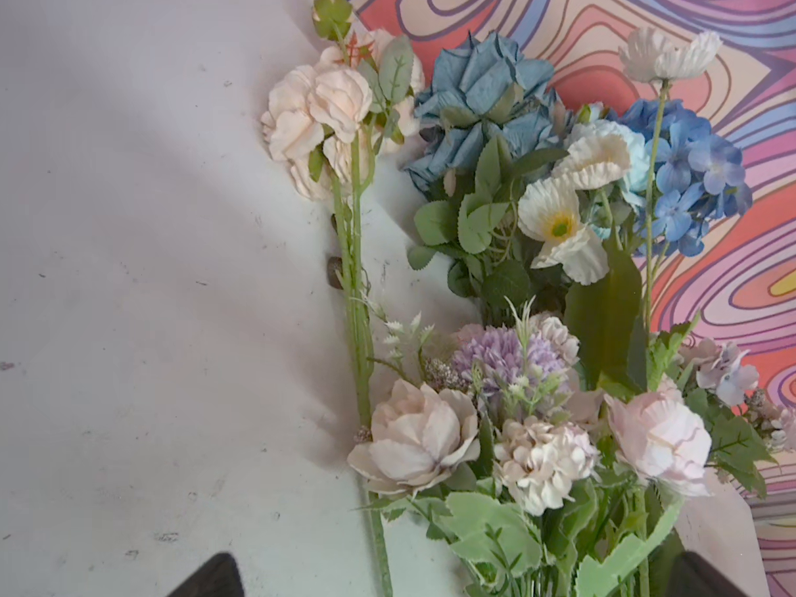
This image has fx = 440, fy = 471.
Question: If one arm comes in from the left edge of the photo and another from the right, which arm is farther from the green stem at (666, 82), right or left?
Answer: left

Question: Copying the photo's arrangement of the green leaf at (434, 216) and the green stem at (666, 82) onto a shelf, which side would the green stem at (666, 82) occupy, left or right?
Answer: right

